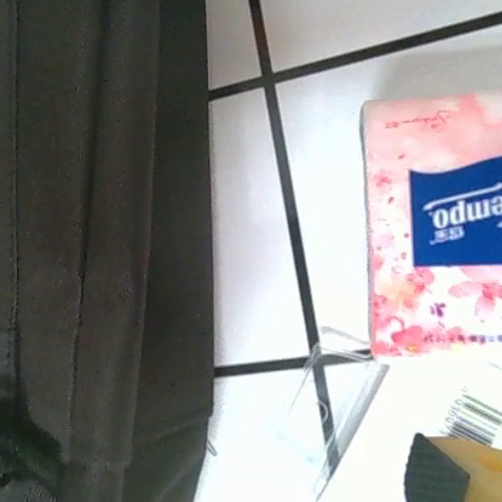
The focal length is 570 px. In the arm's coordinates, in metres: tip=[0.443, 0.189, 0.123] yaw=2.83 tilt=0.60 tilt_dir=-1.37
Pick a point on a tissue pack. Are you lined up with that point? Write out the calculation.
Tissue pack: at (472, 263)
Where the gripper would land if it went straight down: (295, 375)
Offset right in the image ≈ 0.053 m
Offset up in the image ≈ 0.036 m
Image right, in the arm's axes = (cos(yaw), sin(yaw)) = (cos(2.83), sin(2.83)) = (-0.952, 0.307)
Image up, in the arm's axes = (-sin(yaw), cos(yaw)) = (-0.307, -0.952)
Move = offset right × image right + offset up × image up = 0.053 × (-0.952, 0.307) + 0.036 × (-0.307, -0.952) = (-0.062, -0.018) m
Target = tip + move = (0.443, 0.189) + (-0.062, -0.018) = (0.381, 0.171) m
Length of the move = √((-0.062)² + (-0.018)²) = 0.065 m
Lined up (within 0.02 m)? 0.065 ≥ 0.02, so no
